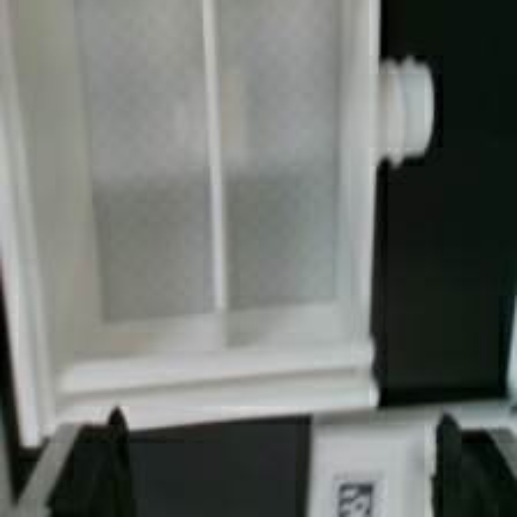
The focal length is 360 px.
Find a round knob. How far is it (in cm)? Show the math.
Location: (405, 111)
Edge pixels: (377, 111), (432, 111)
Span in the image = 432 - 377 = 55 px
Actual span ≈ 2.2 cm
Depth = focal length × actual span / span in the image = 360 × 2.2 / 55 = 14.4 cm
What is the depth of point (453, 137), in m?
0.189
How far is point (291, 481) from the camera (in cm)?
21.8
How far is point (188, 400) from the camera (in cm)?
14.5
